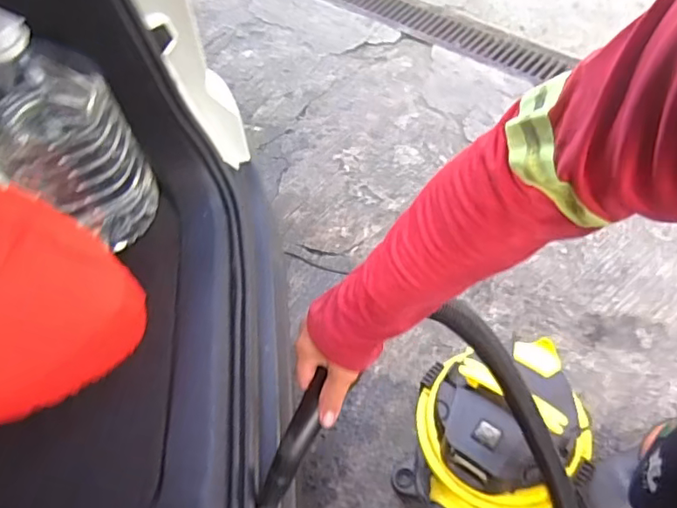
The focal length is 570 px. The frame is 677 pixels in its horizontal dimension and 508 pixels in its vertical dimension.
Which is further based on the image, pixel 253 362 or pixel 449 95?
pixel 449 95

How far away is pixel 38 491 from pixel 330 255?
1.030 metres

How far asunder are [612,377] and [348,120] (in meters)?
1.070

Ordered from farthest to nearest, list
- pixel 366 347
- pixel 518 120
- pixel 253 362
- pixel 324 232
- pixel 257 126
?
pixel 257 126 > pixel 324 232 > pixel 253 362 > pixel 366 347 > pixel 518 120

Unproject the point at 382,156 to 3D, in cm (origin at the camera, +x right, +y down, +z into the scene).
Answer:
(13.8, -30.4, 175.3)

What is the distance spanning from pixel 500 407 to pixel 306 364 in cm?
45.6

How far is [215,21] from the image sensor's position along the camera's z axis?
7.118 ft

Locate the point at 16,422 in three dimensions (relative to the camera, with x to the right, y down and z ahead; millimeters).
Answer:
(-358, 187, 646)

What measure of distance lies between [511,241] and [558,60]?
1633 millimetres

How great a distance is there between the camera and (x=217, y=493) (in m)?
0.645

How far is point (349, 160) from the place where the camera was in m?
1.750

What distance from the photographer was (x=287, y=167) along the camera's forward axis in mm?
1746

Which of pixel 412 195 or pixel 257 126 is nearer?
pixel 412 195

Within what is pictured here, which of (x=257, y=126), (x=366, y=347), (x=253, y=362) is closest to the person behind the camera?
(x=366, y=347)

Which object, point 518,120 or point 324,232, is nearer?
point 518,120

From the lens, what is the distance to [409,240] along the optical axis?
52.2 centimetres

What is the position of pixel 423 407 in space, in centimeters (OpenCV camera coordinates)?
(15.6, 27.8, 105.5)

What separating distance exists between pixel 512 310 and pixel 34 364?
43.53 inches

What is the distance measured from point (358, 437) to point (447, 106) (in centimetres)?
109.3

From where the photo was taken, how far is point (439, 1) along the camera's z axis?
2.126 meters

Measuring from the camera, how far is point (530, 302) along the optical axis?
4.734ft

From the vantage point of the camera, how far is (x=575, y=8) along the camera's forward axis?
2.028 meters

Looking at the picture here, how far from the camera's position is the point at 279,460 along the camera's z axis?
2.085 feet
